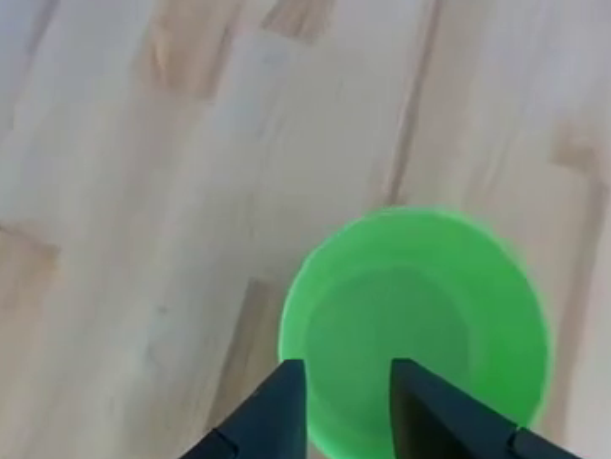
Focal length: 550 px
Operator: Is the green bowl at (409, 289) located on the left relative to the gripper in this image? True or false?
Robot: False
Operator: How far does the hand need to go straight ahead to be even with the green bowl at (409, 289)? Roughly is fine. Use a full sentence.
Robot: The forward distance from the fingertips along the gripper's axis to the green bowl at (409, 289) is 6 inches.
